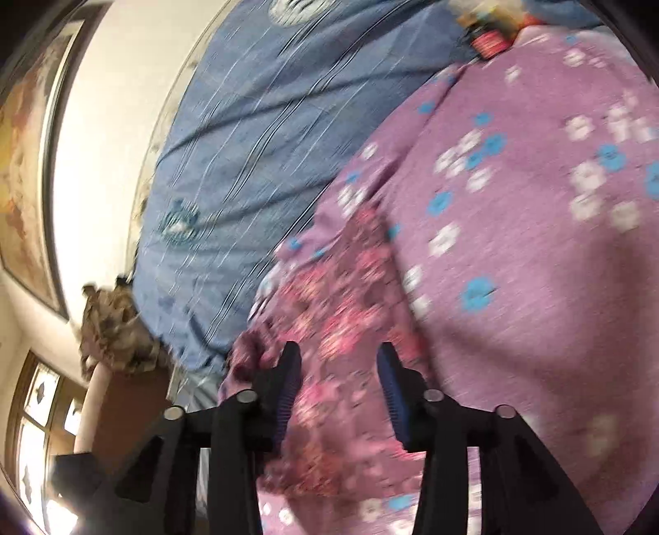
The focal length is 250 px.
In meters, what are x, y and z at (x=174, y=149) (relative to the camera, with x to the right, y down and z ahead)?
(-0.341, -0.282, 0.407)

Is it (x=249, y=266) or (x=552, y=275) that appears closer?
(x=552, y=275)

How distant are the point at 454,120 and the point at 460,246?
16.4 centimetres

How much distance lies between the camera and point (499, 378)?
4.21 inches

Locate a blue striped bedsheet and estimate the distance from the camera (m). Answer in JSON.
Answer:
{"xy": [247, 136], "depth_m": 0.370}

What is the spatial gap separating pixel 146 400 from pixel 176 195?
2.450ft

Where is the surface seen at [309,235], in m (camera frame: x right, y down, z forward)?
(-0.036, -0.068, 0.364)

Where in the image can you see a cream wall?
(107, 124)

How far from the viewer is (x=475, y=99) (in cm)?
19.3

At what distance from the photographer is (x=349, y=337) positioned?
0.670 ft

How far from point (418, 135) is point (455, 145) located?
0.07m

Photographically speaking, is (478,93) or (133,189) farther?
(133,189)

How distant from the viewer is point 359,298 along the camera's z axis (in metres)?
0.22

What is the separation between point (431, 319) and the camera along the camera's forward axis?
166mm

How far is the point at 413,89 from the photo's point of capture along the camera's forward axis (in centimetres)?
28.5

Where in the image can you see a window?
(37, 431)

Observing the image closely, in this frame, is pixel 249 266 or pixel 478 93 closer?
pixel 478 93

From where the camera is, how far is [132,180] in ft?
2.08

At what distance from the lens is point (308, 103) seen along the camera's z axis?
32.2cm

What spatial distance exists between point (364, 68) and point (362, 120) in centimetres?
8.9
